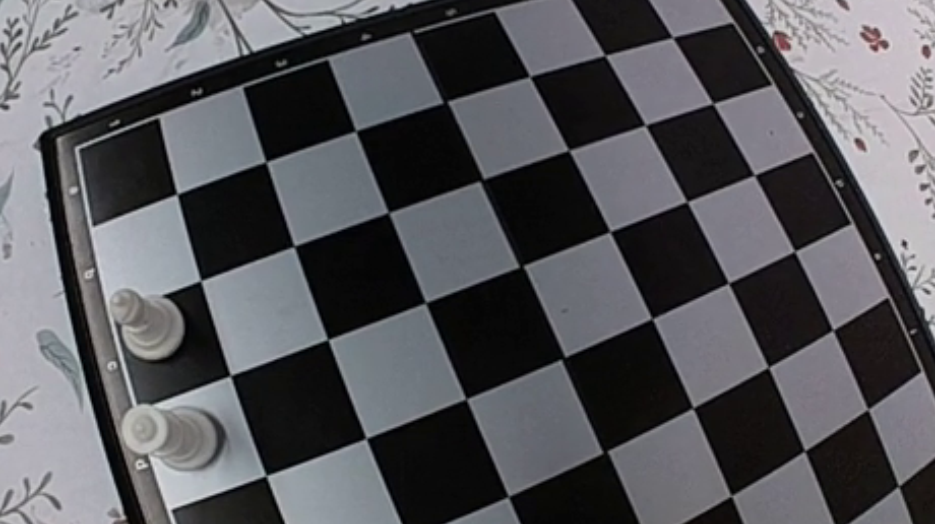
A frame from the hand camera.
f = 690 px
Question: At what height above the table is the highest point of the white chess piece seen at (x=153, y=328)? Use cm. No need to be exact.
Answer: 5 cm.

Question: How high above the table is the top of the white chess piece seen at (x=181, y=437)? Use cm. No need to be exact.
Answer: 6 cm.

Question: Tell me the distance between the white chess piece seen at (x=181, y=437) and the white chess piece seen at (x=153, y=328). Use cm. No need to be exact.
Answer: 4 cm.

